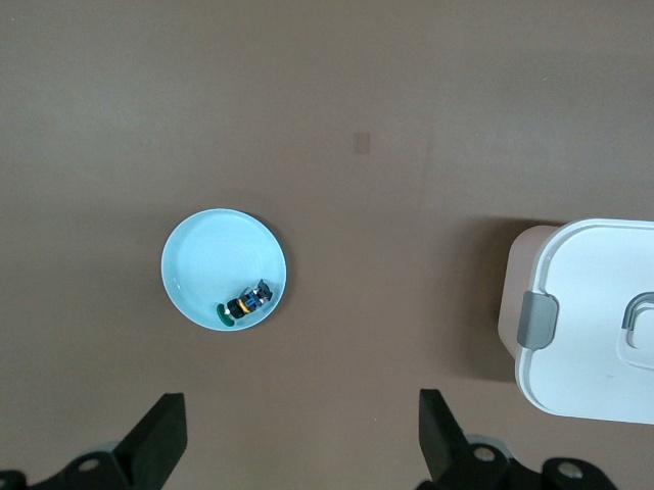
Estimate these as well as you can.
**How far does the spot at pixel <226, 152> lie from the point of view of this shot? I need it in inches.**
22.3 inches.

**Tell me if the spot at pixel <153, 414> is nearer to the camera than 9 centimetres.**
No.

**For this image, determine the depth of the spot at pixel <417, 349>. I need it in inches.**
24.2 inches.

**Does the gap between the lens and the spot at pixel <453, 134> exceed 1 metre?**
No.

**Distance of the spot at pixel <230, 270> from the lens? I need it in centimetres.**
59.8 centimetres.

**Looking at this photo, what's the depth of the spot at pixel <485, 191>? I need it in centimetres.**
56.6 centimetres.

